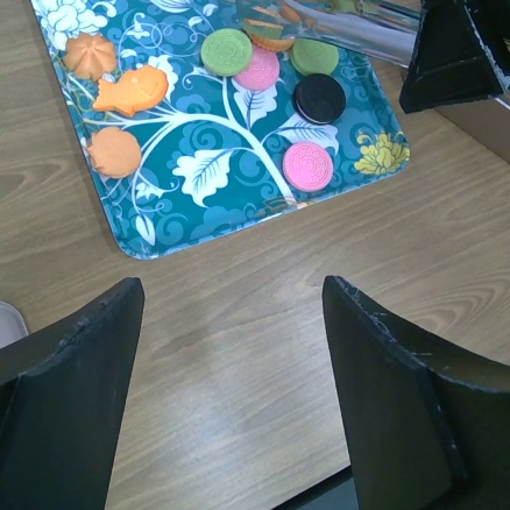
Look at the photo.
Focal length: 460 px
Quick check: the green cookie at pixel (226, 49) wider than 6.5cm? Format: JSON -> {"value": false}
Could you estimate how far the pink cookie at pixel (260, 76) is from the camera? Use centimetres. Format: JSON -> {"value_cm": 39.4}
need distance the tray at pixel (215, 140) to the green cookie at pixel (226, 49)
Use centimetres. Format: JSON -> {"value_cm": 8.0}
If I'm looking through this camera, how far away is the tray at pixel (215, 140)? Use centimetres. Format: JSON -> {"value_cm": 37.7}
